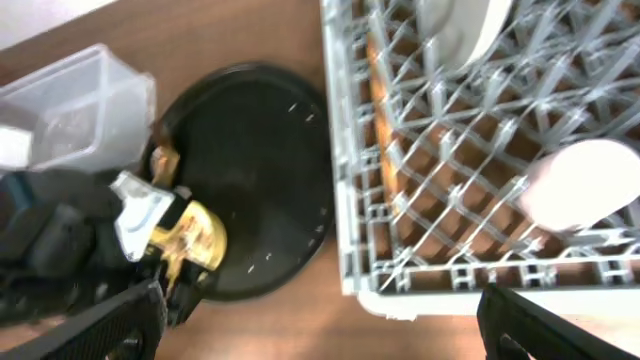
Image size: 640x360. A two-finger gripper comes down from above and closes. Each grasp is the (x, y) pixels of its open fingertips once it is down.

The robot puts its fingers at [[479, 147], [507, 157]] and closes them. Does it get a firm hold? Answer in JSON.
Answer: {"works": false, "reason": "misses"}

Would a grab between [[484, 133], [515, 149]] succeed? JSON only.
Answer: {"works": true}

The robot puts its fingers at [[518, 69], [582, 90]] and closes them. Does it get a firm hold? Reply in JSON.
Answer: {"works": false, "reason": "blocked"}

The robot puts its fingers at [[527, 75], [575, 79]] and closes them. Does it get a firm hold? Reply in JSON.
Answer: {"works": true}

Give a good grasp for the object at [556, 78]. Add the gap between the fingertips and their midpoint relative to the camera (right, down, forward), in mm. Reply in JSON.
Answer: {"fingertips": [[530, 74], [573, 80]], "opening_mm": 41, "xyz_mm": [258, -112, 354]}

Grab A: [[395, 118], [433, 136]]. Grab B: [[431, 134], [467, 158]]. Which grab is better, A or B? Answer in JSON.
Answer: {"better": "B", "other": "misses"}

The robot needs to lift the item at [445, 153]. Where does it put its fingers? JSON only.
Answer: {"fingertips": [[435, 142], [458, 155]]}

